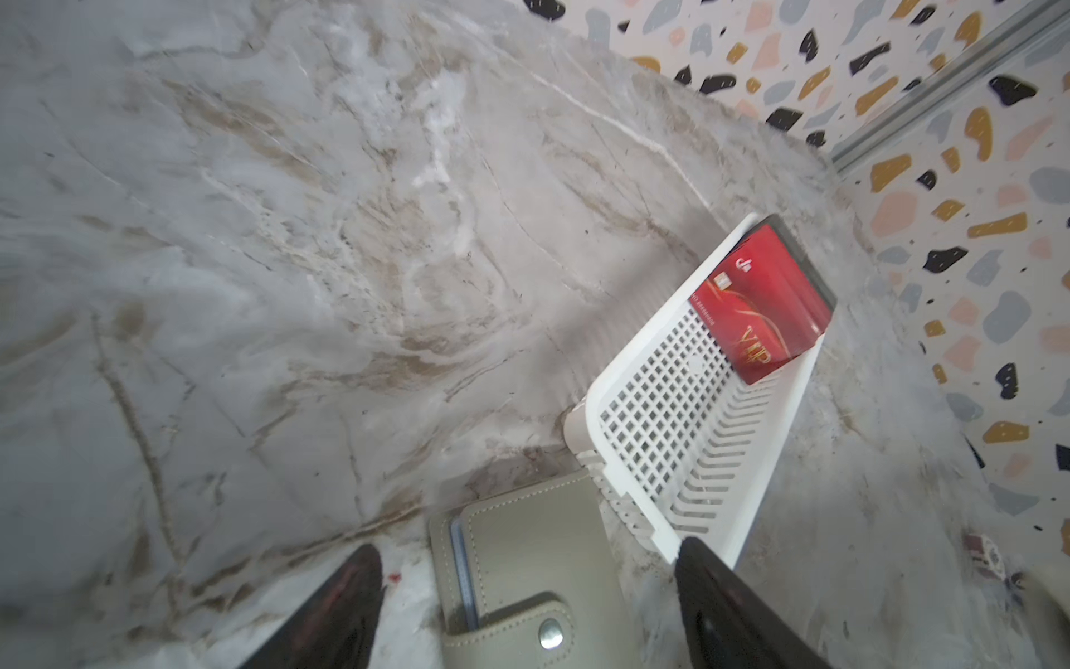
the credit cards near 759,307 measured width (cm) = 9.3
